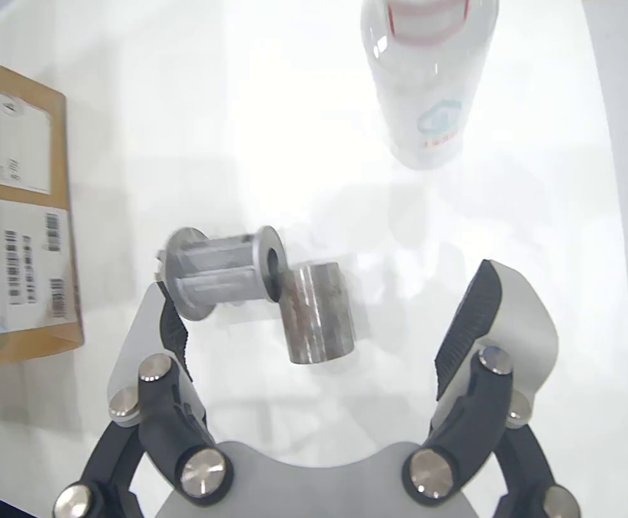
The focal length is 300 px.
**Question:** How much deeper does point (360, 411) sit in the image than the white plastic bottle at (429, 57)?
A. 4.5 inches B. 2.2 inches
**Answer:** A

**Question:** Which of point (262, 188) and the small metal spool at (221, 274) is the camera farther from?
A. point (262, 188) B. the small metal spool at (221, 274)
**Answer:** A

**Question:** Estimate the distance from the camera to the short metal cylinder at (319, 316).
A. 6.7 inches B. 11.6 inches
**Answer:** A

